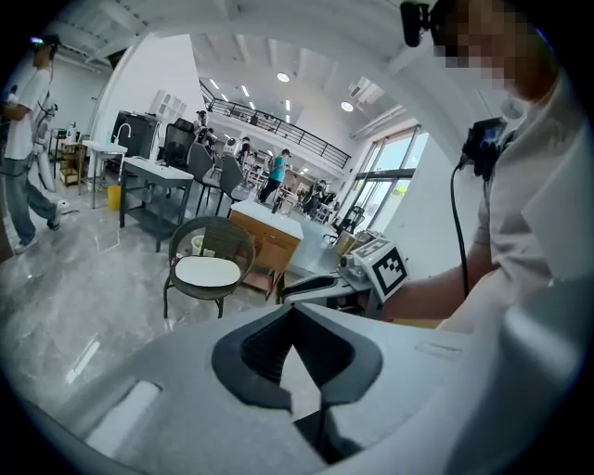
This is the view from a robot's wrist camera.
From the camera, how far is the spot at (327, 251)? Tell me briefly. About 2.68 m.
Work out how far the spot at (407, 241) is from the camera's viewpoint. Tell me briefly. The depth is 2.20 m.
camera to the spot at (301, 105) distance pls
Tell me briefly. I'd estimate 5.07 m.
